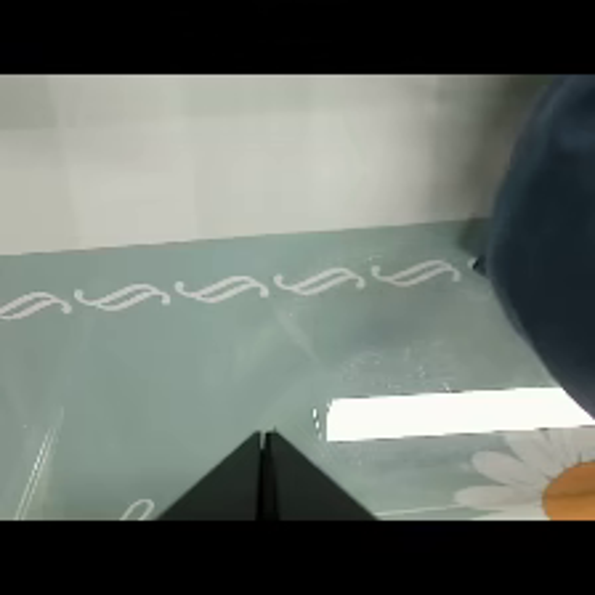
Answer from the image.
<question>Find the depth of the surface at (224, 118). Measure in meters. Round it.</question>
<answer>The camera is 0.20 meters from the surface at (224, 118).</answer>
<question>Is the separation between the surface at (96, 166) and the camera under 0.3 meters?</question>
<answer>yes</answer>
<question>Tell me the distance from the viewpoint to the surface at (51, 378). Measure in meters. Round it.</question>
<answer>It's roughly 0.24 meters from the lens.</answer>
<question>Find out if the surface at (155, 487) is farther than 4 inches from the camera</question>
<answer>yes</answer>
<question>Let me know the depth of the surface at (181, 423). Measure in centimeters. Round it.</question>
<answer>26 centimeters or so.</answer>
